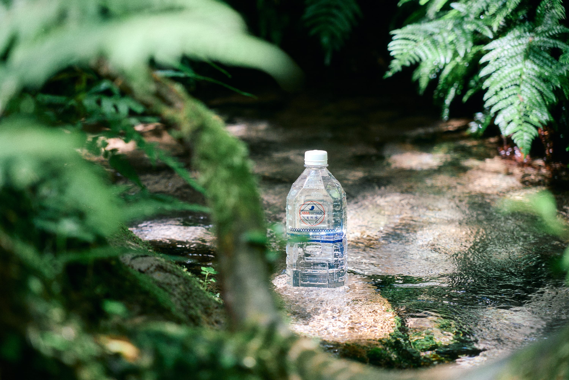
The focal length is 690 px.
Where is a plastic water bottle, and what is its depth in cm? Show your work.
Location: (316, 226)
Edges: (316, 150), (317, 286)
Apparent size = sqrt((317 - 316)^2 + (286 - 150)^2) = 136 px
Real size: about 18.3 cm
Distance from the camera = focal length * real size / apparent size = 690 * 18.3 / 136 = 92.8 cm
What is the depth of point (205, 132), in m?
0.604
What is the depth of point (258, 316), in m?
0.563
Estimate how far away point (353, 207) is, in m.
1.110
